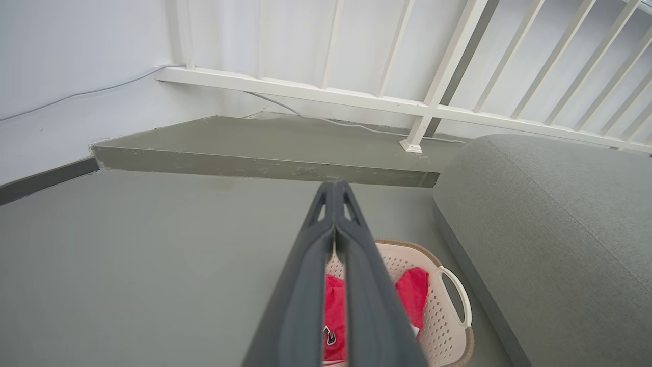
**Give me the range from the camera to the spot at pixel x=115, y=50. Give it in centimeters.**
Roughly 57 centimeters from the viewpoint.

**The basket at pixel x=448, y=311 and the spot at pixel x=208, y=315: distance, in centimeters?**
44 centimeters

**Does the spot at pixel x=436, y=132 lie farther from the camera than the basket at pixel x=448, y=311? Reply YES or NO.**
YES.

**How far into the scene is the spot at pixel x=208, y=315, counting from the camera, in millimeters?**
Estimated at 456 millimeters.

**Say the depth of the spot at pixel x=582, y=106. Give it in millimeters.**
Looks like 1034 millimeters.

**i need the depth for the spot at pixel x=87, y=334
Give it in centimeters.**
Approximately 39 centimeters.

